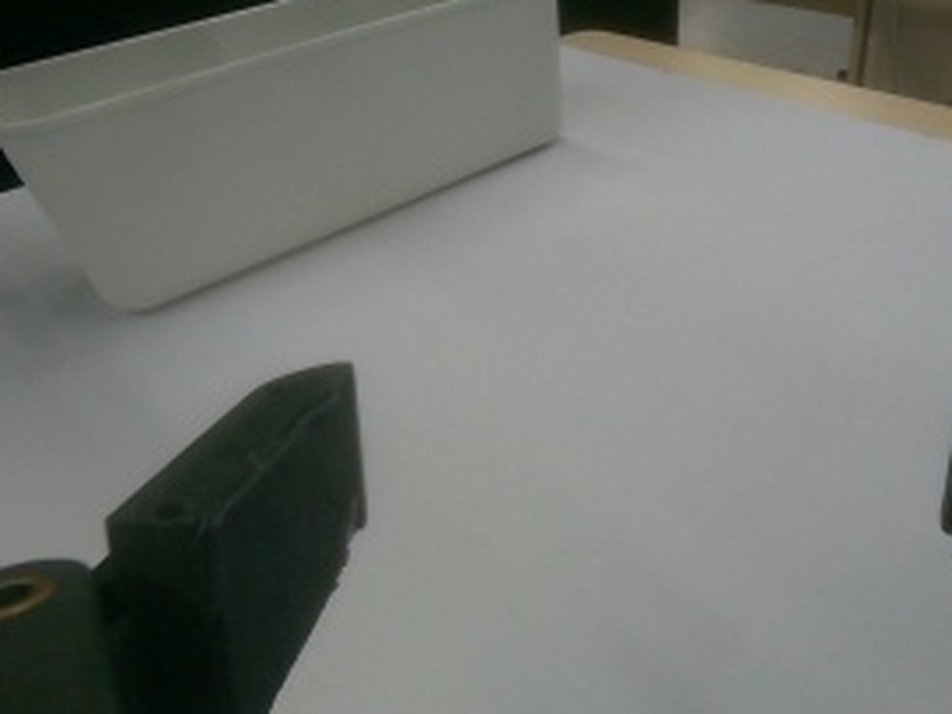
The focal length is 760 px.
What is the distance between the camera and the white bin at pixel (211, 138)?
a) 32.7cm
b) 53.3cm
a)
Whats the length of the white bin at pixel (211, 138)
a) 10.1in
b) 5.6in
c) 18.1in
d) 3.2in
a)
